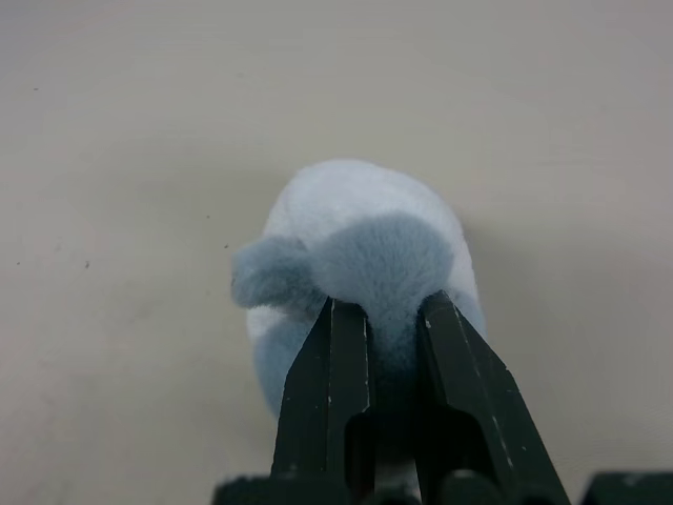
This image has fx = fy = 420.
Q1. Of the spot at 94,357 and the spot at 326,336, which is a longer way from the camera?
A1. the spot at 94,357

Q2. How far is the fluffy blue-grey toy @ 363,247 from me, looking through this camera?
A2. 8 centimeters

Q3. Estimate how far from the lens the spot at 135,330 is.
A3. 16 centimeters

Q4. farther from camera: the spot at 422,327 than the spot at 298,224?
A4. no

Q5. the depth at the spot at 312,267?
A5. 8 centimeters

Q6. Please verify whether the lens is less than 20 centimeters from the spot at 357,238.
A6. yes

